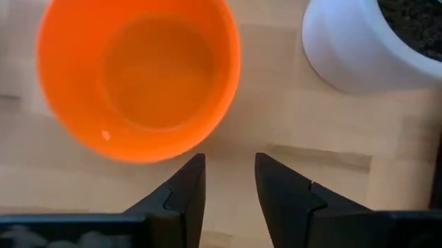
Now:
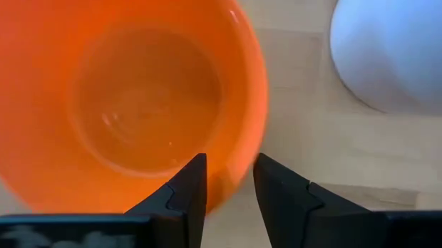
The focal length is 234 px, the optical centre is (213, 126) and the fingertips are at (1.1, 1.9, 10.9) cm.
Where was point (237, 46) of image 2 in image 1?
[226, 33]
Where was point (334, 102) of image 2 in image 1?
[305, 82]
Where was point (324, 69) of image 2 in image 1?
[298, 55]
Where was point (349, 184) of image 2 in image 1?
[316, 148]
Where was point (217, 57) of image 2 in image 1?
[214, 44]
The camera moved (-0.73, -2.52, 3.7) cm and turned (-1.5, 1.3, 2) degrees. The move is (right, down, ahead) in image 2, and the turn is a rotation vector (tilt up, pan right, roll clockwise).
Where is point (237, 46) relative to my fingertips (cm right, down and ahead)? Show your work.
Match in image 1: (226, 33)
Lens distortion: small, but the point shifts too little to triangulate reliably
Estimated depth ≈ 10.1 cm
Right of the camera = (x - centre x) · depth / focal length = (237 - 213) · 10.1 / 234 = 1.0 cm
Down from the camera = (y - centre y) · depth / focal length = (46 - 126) · 10.1 / 234 = -3.5 cm
Offset = (right, down, depth) - fingertips = (1.0, -3.5, 10.1) - (1.1, 1.9, 10.9) = (-0.1, -5.4, -0.8) cm
Between the fingers? no
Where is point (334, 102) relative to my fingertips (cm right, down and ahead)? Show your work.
Match in image 1: (305, 82)
Lens distortion: small
With the camera's turn undone = (305, 82) rotated by (1.5, -1.3, -2) degrees = (298, 73)
Parallax in x = 298 - 334 = -36 px
Pixels from centre = 298 - 213 = 85 px
Depth = (focal length · move right - pixels from centre · move ahead) / parallax = (234 · (-0.73) - 85 · 3.7) / (-36) = (-170.82 - 314.5) / (-36) = -485.32 / (-36) = 13.5 cm
Right of the camera = (x - centre x) · depth / focal length = (334 - 213) · 13.5 / 234 = 7.0 cm
Down from the camera = (y - centre y) · depth / focal length = (102 - 126) · 13.5 / 234 = -1.4 cm
Offset = (right, down, depth) - fingertips = (7.0, -1.4, 13.5) - (1.1, 1.9, 10.9) = (5.9, -3.3, 2.6) cm
Between the fingers? no
